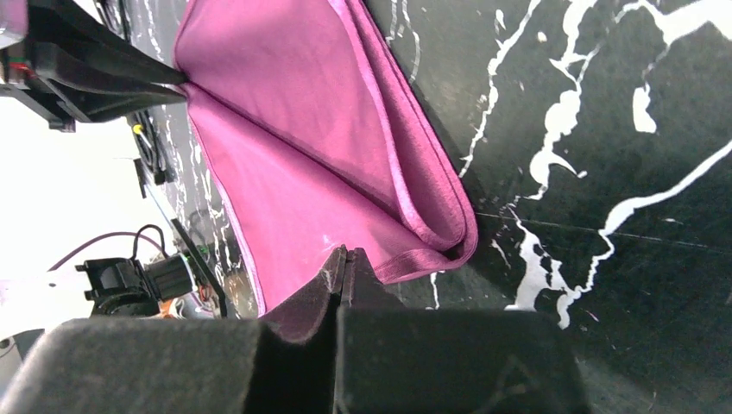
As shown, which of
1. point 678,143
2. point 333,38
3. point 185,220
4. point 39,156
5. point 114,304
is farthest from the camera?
point 39,156

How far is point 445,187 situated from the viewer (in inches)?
5.59

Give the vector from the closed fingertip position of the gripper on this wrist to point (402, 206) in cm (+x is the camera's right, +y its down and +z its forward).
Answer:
(2.2, -1.9, 0.2)

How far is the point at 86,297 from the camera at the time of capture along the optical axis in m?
0.463

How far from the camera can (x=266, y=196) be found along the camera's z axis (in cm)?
27.8

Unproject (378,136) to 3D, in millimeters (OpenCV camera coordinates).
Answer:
(5, -32, 163)

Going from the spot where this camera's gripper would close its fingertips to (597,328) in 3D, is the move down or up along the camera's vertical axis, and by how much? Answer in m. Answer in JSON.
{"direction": "down", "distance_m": 0.019}

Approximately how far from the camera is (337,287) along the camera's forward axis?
9.8 centimetres

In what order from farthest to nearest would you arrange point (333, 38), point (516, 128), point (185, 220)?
point (185, 220), point (333, 38), point (516, 128)

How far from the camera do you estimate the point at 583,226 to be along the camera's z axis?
4.37 inches

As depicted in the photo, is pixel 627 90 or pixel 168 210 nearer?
pixel 627 90

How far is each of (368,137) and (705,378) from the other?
0.138 m

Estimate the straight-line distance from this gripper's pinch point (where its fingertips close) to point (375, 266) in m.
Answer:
0.035

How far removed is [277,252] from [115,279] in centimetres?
33.6

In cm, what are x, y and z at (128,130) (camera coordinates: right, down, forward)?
(-43.4, -14.6, 67.5)

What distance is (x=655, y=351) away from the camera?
0.106 metres

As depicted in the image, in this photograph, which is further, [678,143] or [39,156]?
[39,156]

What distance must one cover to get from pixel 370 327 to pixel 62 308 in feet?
1.865

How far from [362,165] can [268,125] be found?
0.313ft

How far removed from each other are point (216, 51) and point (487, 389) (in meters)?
0.289

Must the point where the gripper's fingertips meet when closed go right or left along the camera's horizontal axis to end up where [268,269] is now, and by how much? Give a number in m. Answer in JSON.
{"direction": "left", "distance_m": 0.074}

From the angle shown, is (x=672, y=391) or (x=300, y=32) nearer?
(x=672, y=391)

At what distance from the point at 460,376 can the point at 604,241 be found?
0.099 meters

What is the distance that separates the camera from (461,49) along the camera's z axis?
0.125 m

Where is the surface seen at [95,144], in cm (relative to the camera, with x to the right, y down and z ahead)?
(-47.9, -11.7, 65.4)

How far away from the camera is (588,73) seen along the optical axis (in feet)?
0.323

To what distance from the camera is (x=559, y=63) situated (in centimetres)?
10.3
